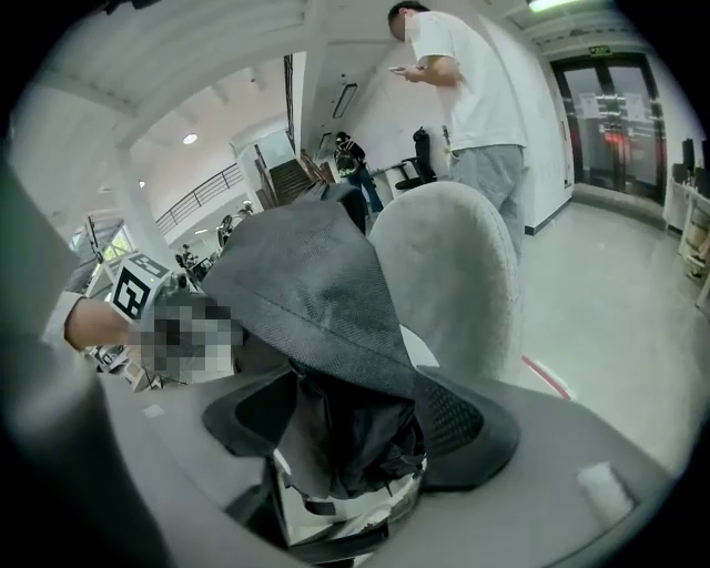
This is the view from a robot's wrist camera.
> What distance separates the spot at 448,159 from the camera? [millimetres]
1550mm.
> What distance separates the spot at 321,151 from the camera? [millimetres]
4359mm.
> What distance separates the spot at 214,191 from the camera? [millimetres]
5045mm.
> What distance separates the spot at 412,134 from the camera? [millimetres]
2050mm.
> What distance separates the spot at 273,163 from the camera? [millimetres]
6056mm.
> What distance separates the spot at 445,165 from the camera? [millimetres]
1851mm.
